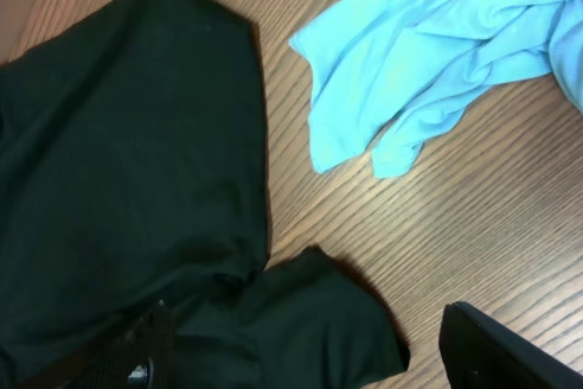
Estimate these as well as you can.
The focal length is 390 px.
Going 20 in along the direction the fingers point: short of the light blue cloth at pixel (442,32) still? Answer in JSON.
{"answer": false}
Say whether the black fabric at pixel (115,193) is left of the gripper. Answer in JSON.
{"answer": true}
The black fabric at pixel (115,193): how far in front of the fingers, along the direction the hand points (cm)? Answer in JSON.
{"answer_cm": 31.6}
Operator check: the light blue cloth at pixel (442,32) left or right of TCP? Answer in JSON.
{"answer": "right"}
